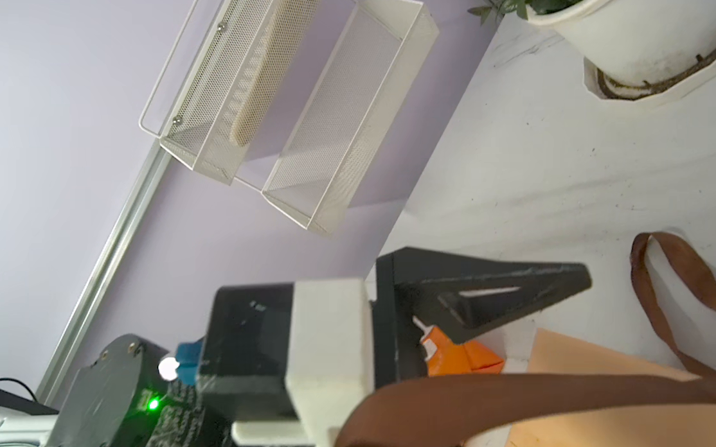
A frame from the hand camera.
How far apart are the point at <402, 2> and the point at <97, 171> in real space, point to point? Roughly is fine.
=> 49cm
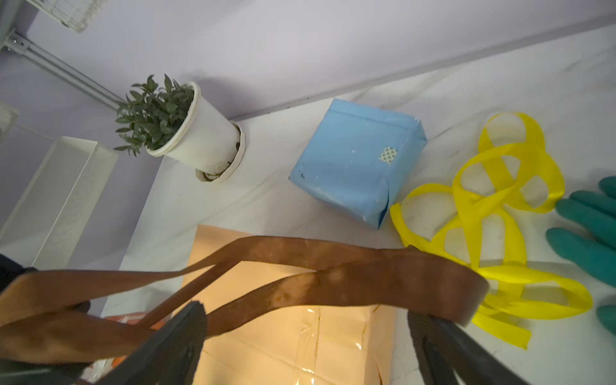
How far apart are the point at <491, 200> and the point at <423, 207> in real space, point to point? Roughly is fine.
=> 7cm
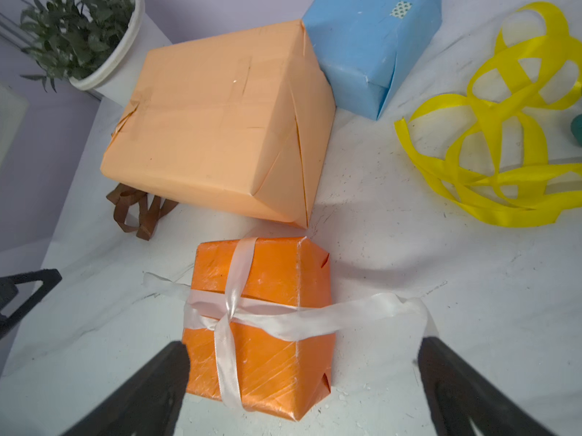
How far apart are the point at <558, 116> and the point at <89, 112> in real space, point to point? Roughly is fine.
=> 92cm
